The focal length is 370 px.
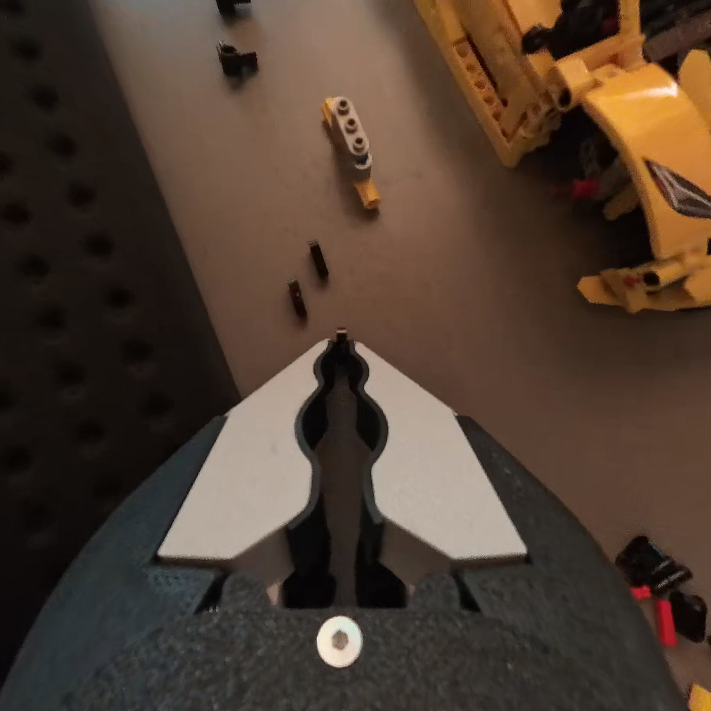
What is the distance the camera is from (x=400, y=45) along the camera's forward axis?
0.586 ft

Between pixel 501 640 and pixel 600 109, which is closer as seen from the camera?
pixel 501 640

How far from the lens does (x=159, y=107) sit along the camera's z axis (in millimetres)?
173

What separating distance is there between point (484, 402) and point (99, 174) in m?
0.175

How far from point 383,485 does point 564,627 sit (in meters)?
0.036

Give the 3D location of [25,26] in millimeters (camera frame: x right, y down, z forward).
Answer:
(-130, -128, 155)

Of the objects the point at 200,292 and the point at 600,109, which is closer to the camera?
the point at 600,109

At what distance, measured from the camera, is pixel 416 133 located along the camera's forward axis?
172 mm

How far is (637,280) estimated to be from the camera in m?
0.130

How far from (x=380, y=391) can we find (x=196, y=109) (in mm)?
157

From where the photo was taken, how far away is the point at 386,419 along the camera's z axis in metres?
0.094

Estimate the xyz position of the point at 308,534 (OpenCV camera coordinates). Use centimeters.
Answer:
(-0.9, 3.5, 6.9)

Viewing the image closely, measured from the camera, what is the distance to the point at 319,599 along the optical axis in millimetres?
135

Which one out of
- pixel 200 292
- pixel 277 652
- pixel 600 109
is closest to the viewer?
pixel 277 652

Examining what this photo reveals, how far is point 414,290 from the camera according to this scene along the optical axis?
16.0 cm

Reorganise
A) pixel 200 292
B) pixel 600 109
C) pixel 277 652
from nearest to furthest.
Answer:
pixel 277 652
pixel 600 109
pixel 200 292

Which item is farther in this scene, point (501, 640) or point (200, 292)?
point (200, 292)

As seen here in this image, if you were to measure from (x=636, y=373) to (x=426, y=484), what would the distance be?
129mm

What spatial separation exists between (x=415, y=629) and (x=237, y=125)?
194 mm

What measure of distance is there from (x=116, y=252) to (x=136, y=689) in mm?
142

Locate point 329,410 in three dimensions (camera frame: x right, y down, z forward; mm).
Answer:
(-11, 24, 151)

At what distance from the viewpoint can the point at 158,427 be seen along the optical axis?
0.426ft

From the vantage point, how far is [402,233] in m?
0.164
